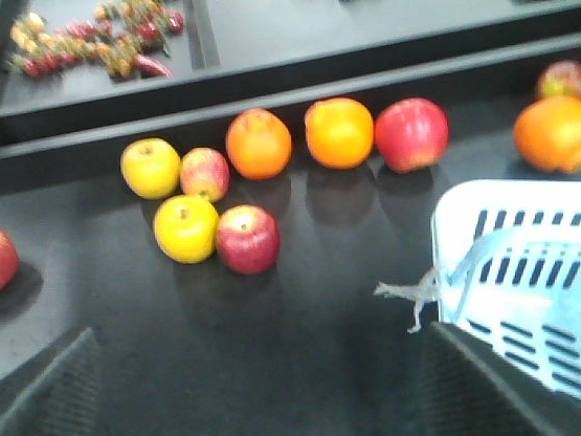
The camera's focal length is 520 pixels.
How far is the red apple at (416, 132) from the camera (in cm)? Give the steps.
Real span ≈ 9.2 cm
Opposite edges: (377, 145), (447, 122)
Span in the image = √((447 - 377)² + (145 - 122)²) = 74 px
Distance from the camera = focal length · real span / span in the image = 520 · 9.2 / 74 = 64.6 cm
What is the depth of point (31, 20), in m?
1.089
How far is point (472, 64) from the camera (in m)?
0.756
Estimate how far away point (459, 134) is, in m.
0.760
